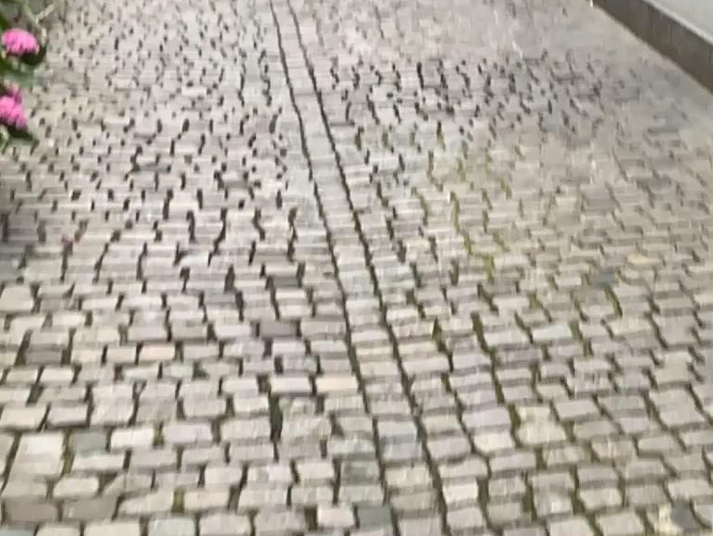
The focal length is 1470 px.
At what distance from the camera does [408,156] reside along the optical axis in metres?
4.93

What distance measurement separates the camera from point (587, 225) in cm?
421

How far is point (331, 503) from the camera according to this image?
9.27 feet

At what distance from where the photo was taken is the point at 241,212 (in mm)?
4449

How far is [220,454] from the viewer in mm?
3011

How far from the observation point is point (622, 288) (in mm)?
3755

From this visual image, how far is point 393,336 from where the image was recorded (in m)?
3.55

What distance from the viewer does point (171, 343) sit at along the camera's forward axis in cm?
353
